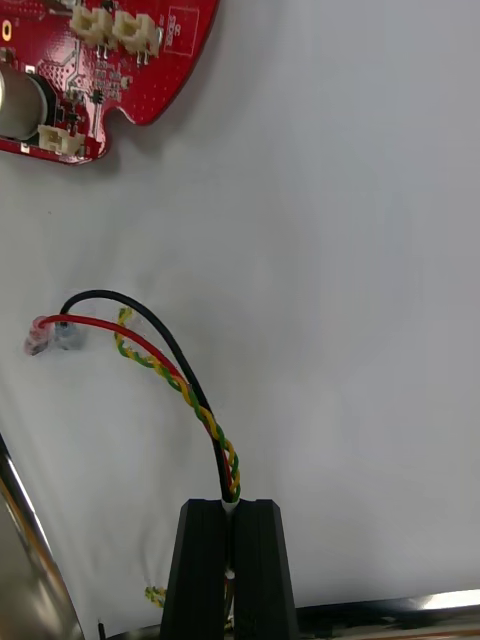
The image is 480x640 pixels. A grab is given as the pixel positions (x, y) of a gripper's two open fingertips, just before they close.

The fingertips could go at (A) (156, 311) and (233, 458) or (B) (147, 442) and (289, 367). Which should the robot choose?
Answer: B

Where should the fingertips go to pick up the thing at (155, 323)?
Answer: [[116, 352], [275, 423]]

